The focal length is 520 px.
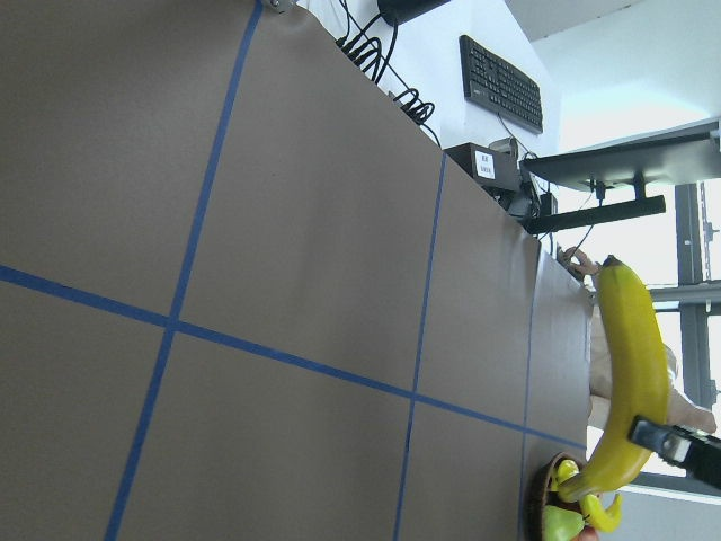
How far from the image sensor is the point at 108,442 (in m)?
0.415

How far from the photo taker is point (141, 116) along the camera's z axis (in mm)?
459

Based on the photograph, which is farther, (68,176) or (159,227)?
(159,227)

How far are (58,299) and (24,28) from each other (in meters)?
0.206

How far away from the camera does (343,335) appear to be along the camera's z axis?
0.639m

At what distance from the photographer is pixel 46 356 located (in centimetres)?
38.6

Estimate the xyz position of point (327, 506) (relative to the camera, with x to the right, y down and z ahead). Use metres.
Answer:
(-0.038, 0.267, 0.596)

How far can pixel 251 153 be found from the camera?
0.551 m

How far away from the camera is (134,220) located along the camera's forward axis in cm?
44.6

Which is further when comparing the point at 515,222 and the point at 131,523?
the point at 515,222

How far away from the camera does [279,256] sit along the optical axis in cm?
57.1

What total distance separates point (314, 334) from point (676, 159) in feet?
2.676

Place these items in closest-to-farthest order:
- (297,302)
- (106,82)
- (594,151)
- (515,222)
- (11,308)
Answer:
1. (11,308)
2. (106,82)
3. (297,302)
4. (594,151)
5. (515,222)

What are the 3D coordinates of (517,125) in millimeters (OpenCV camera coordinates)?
(421, -394, 1402)

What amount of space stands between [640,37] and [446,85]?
1622 millimetres

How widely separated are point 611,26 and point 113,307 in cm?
239.8

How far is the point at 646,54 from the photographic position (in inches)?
90.89

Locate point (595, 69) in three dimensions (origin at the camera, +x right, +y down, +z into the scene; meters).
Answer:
(1.095, -0.949, 2.435)

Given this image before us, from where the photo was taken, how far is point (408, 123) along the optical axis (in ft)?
2.597

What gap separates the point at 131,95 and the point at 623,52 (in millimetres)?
2444

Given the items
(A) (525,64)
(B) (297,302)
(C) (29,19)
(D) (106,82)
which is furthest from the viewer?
(A) (525,64)

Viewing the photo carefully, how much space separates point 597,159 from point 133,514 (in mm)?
953

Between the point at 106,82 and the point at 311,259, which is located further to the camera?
the point at 311,259
